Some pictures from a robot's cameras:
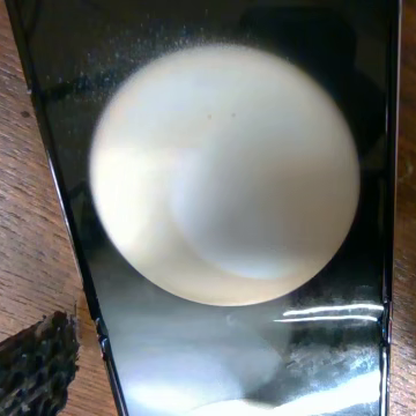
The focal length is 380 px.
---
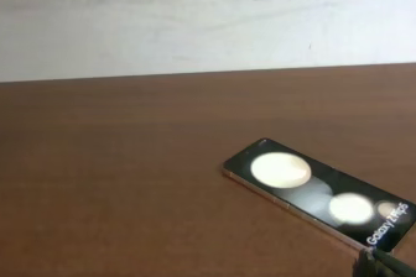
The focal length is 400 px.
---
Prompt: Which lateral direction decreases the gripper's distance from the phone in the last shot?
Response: Right.

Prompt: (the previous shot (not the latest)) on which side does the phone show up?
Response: Right.

